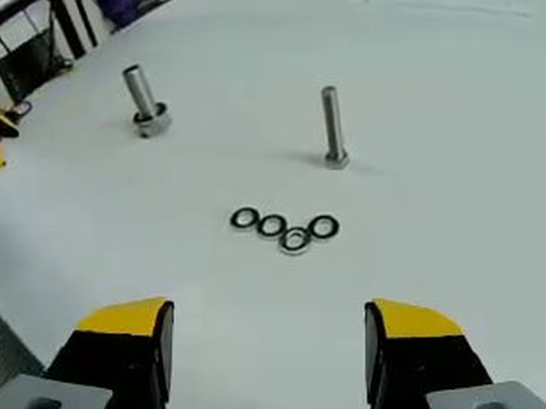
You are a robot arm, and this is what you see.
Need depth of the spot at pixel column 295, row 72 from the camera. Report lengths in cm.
Its depth is about 37.3 cm.
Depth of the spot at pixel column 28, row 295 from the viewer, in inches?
Somewhere near 9.0 in.
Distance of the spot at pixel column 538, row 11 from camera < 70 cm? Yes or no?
Yes
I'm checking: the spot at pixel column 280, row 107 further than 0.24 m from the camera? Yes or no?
Yes
